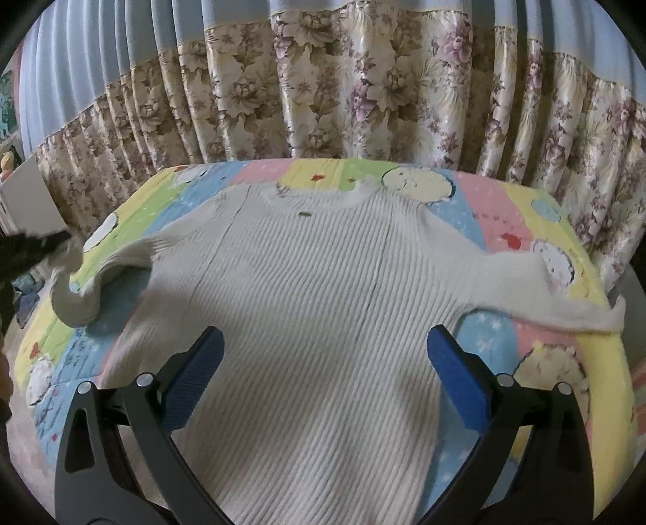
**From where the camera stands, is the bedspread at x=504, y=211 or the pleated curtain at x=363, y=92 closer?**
the bedspread

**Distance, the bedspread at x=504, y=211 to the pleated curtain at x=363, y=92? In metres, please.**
approx. 0.423m

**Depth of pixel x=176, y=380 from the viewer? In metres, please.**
approx. 0.065m

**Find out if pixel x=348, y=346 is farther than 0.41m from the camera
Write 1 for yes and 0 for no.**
0

